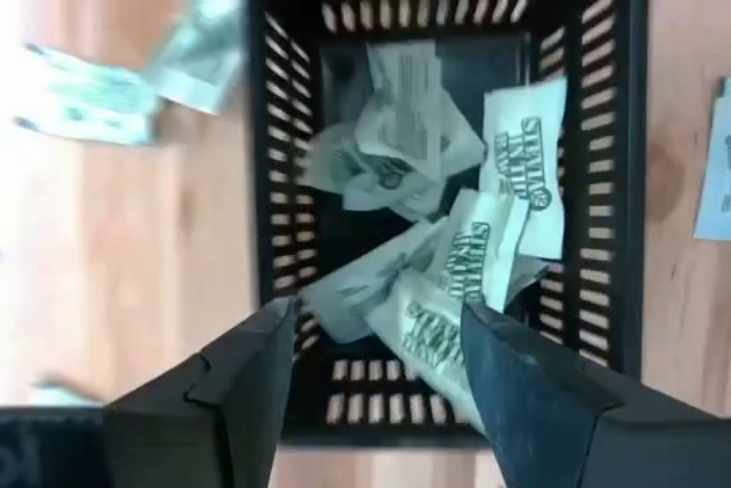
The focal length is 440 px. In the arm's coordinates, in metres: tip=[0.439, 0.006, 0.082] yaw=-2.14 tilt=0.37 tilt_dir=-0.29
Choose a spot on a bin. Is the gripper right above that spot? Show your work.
Bin: at (511, 41)
Spot straight below the gripper: (387, 301)
Gap right in the image ≈ 0.048 m
Gap up in the image ≈ 0.100 m
Image right, in the arm's axes = (cos(yaw), sin(yaw)) = (cos(-2.14), sin(-2.14)) = (-0.539, -0.842)
Image up, in the arm's axes = (-sin(yaw), cos(yaw)) = (0.842, -0.539)
Move = gap right × image right + gap up × image up = 0.048 × (-0.539, -0.842) + 0.100 × (0.842, -0.539) = (0.058, -0.094) m
Target = tip + move = (0.439, 0.006) + (0.058, -0.094) = (0.497, -0.088) m
Distance to move = √(0.058² + (-0.094)²) = 0.110 m
Lined up (within 0.02 m)? 0.110 ≥ 0.02, so no
